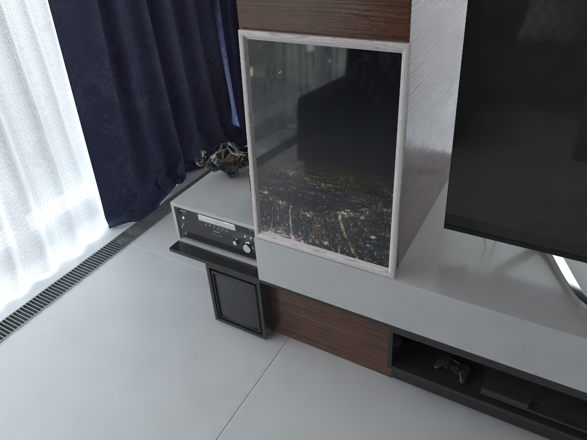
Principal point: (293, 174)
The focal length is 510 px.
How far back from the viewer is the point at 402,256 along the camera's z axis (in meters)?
1.59

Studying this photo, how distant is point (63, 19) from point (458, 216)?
187cm

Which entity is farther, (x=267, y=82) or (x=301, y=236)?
(x=301, y=236)

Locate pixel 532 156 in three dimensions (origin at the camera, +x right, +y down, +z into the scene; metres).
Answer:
(0.64, -0.05, 1.35)

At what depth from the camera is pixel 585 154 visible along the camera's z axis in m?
1.28

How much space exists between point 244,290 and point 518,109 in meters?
1.15

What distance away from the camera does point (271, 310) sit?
1978 mm

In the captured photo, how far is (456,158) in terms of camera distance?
4.79 feet

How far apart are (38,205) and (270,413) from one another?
146 cm

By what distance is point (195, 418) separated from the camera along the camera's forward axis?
172 cm

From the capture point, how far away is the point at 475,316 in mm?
1428

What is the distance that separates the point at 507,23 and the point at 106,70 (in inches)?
74.5

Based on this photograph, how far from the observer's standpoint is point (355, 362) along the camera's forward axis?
1.87 metres

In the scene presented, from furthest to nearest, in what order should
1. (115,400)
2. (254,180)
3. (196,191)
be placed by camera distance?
(196,191) > (115,400) > (254,180)

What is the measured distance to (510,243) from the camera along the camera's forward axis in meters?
1.49

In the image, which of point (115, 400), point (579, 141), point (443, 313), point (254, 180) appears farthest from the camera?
point (115, 400)

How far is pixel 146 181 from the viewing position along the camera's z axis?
116 inches

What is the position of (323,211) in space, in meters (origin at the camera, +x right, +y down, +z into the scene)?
(0.09, 0.11, 1.56)

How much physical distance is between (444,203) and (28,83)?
1771mm

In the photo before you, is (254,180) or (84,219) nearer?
(254,180)

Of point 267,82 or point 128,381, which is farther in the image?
point 128,381

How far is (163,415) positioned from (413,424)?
84 cm

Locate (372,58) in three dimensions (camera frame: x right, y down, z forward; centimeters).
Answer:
(20, -29, 127)
